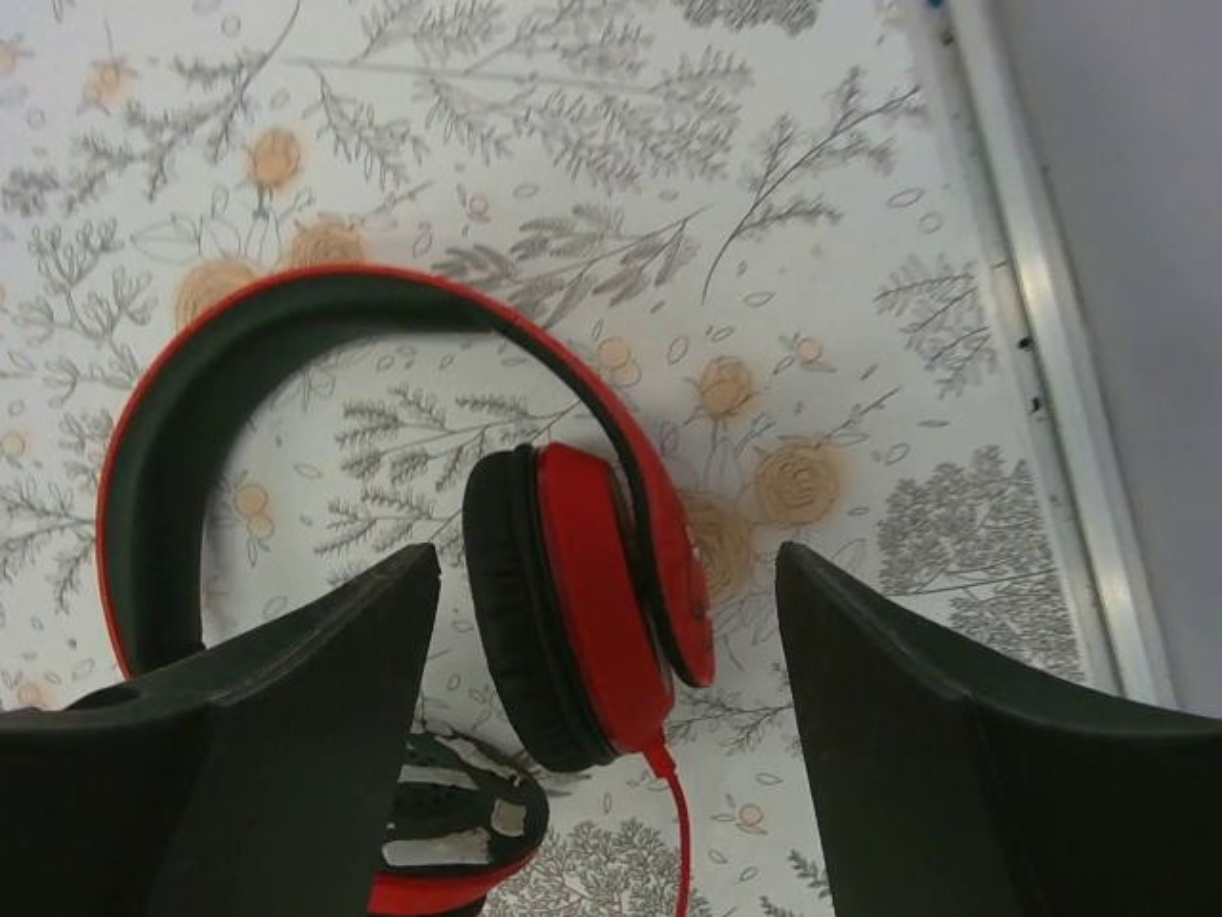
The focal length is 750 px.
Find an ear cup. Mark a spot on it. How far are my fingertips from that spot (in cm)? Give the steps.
Where the fingertips would meet: at (604, 563), depth ~ 14.9 cm
Ear cup: at (520, 616), depth ~ 18.4 cm
Ahead = object depth - fingertip depth = 18.4 - 14.9 = 3.5 cm
Right of the fingertips ~ -2.1 cm
Down from the fingertips ~ 1.8 cm
Straight-line distance = sqrt(ahead**2 + right**2 + down**2) = sqrt(3.5**2 + (-2.1)**2 + 1.8**2) = 4.5 cm
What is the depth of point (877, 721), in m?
0.093
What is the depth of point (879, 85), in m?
0.237
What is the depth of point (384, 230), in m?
0.255
